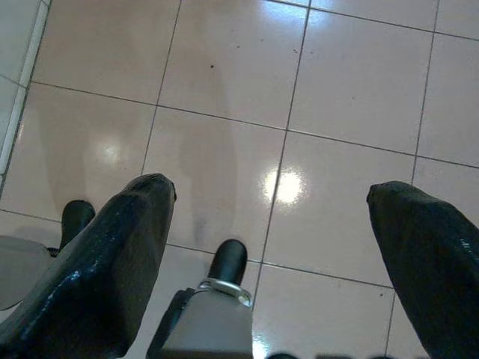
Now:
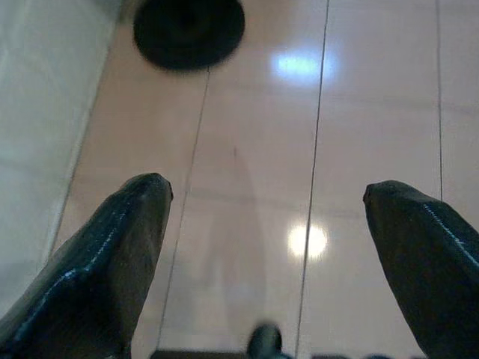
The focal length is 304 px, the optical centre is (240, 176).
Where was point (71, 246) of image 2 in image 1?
on the gripper
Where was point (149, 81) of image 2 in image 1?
out of view
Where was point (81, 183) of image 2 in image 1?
[38, 90]
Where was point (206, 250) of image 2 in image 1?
[176, 170]
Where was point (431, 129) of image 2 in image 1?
[420, 59]
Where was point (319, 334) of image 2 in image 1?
[284, 254]
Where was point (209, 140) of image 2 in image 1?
[184, 53]
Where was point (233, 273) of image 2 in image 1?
[203, 193]
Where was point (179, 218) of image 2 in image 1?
[148, 134]
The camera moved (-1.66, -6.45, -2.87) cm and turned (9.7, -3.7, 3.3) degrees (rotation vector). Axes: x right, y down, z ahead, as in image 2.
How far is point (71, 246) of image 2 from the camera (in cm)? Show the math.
In image 1: it moves with the camera, so can't triangulate
Depth by eye: about 6.1 cm
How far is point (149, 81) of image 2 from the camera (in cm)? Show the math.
In image 1: out of view, so can't triangulate
Depth by eye: about 81.6 cm
